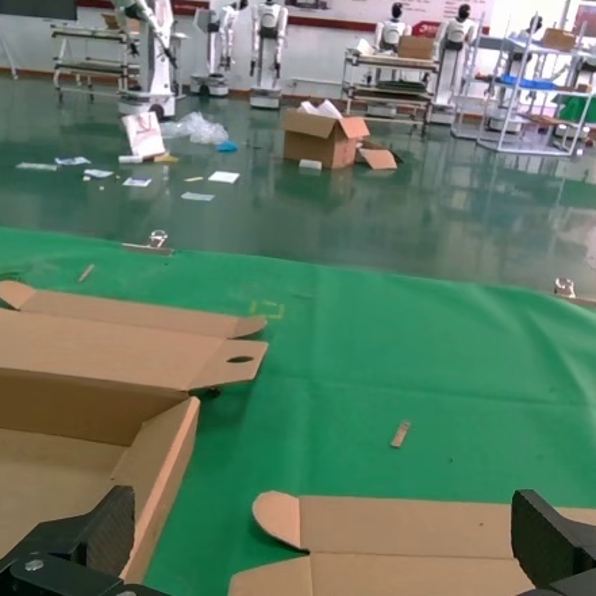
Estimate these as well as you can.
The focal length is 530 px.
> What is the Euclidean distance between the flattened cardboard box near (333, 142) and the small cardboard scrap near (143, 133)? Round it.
Just about 56 inches.
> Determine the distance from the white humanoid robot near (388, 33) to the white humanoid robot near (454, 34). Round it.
That's roughly 26 inches.
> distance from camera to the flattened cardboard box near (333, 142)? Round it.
Approximately 160 inches.
